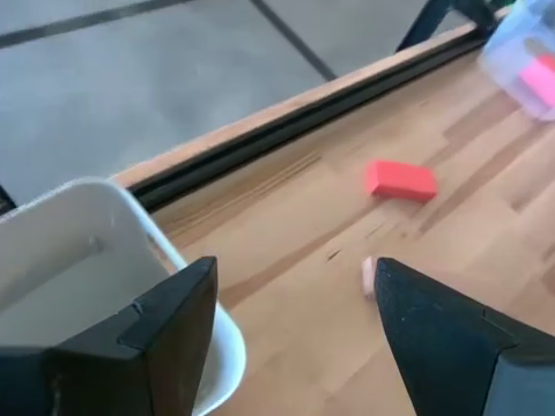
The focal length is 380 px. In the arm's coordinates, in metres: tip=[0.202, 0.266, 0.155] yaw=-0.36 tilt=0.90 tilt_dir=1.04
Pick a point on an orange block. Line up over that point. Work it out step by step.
Orange block: at (398, 179)
Where the gripper would land: (234, 366)
Gap right in the picture: about 0.142 m
Gap up in the picture: about 0.162 m
Picture right, in the arm's axes = (cos(yaw), sin(yaw)) = (cos(-0.36), sin(-0.36)) = (0.936, -0.352)
Picture up, in the arm's axes = (-sin(yaw), cos(yaw)) = (0.352, 0.936)
Move = gap right * picture right + gap up * picture up = 0.142 * (0.936, -0.352) + 0.162 * (0.352, 0.936) = (0.190, 0.102) m
Goal = tip + move = (0.202, 0.266) + (0.190, 0.102) = (0.392, 0.368) m
Distance to move = sqrt(0.190^2 + 0.102^2) = 0.216 m
Lined up before moving (within 0.02 m)? 0.216 >= 0.02, so no
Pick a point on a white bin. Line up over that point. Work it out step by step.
White bin: at (20, 284)
Where the gripper would land: (234, 366)
Gap right in the picture: about -0.142 m
Gap up in the picture: about 0.043 m
Picture right, in the arm's axes = (cos(yaw), sin(yaw)) = (cos(-0.36), sin(-0.36)) = (0.936, -0.352)
Picture up, in the arm's axes = (-sin(yaw), cos(yaw)) = (0.352, 0.936)
Move = gap right * picture right + gap up * picture up = -0.142 * (0.936, -0.352) + 0.043 * (0.352, 0.936) = (-0.118, 0.090) m
Goal = tip + move = (0.202, 0.266) + (-0.118, 0.090) = (0.084, 0.356) m
Distance to move = sqrt((-0.118)^2 + 0.090^2) = 0.148 m
Lined up before moving (within 0.02 m)? 0.148 >= 0.02, so no
